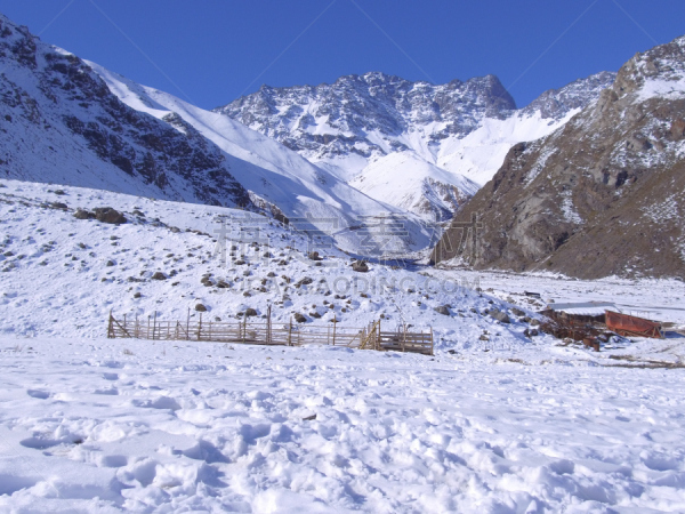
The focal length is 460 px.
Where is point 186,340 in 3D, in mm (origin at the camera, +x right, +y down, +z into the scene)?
(-6090, 3283, 18027)

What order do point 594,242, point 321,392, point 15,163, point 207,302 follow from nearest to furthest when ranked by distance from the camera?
point 321,392 < point 207,302 < point 15,163 < point 594,242

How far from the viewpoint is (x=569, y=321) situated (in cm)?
2638

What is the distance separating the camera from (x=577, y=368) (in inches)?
627

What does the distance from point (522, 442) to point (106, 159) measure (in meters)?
84.6

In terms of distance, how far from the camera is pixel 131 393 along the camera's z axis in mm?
6822

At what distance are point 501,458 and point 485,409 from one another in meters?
2.29

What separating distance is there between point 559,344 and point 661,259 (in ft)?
171

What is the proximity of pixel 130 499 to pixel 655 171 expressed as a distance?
89038 mm

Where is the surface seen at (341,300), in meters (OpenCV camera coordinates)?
(-0.04, 2.16, 22.56)

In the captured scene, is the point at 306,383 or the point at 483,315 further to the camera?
the point at 483,315

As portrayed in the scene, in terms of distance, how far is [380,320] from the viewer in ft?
68.9

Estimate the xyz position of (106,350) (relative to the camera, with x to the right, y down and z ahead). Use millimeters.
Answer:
(-7009, 2770, 13737)

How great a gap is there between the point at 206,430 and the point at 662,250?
73.3m

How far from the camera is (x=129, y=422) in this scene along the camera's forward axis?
5.26 m

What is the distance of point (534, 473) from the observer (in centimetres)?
460

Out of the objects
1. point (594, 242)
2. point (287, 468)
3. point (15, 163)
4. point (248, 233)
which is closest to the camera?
point (287, 468)

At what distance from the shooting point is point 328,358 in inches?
598

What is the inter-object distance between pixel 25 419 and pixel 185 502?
8.58ft

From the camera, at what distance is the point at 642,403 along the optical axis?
28.6 ft

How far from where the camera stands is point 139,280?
2292 cm

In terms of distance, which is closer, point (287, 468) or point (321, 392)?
point (287, 468)

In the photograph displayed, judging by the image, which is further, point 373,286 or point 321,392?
point 373,286
